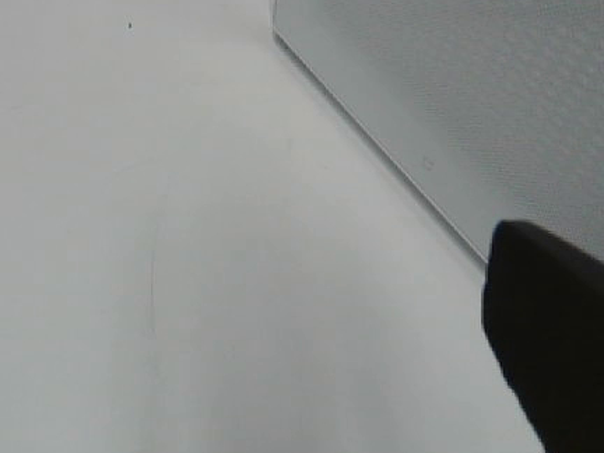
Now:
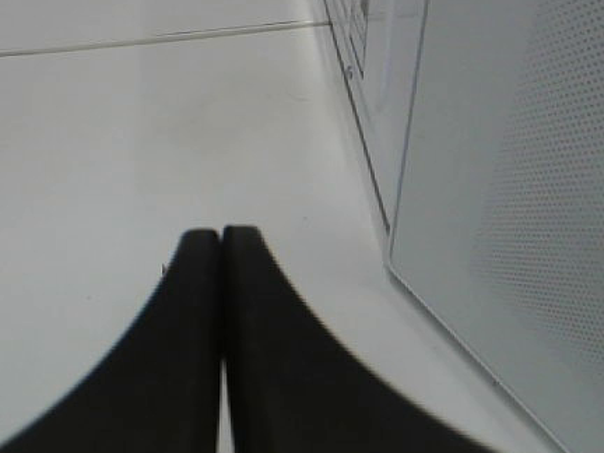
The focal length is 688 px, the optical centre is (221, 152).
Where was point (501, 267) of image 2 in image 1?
[326, 11]
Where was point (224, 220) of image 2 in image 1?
[172, 2]
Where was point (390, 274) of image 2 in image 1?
[275, 35]
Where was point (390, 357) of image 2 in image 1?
[266, 79]
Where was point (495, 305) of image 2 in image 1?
[323, 37]
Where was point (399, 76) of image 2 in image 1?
out of view
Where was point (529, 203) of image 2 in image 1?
out of view
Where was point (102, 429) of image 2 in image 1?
on the gripper
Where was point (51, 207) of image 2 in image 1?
out of view
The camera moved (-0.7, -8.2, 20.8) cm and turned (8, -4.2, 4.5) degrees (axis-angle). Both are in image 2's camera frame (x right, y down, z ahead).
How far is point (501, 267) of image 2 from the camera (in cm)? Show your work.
Same point in image 1: (326, 11)
Lens distortion: small
Without the rotation = (326, 11) rotated by (-8, 4.2, -4.5) degrees = (368, 98)
Parallax in y = 98 − 267 = -169 px
Pixels from centre = 98 − 152 = -54 px
Depth = (focal length × move down − pixels from centre × move ahead) ÷ parallax = (688 × (-8.2) − (-54) × 20.8) ÷ (-169) = (-5641.6 − (-1123.2)) ÷ (-169) = -4518.4 ÷ (-169) = 26.7 cm
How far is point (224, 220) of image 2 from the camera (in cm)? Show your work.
Same point in image 1: (172, 2)
Lens distortion: small
Without the rotation = (172, 2) rotated by (-8, 4.2, -4.5) degrees = (215, 103)
Parallax in y = 103 − 220 = -117 px
Pixels from centre = 103 − 152 = -49 px
Depth = (focal length × move down − pixels from centre × move ahead) ÷ parallax = (688 × (-8.2) − (-49) × 20.8) ÷ (-117) = (-5641.6 − (-1019.2)) ÷ (-117) = -4622.4 ÷ (-117) = 39.5 cm
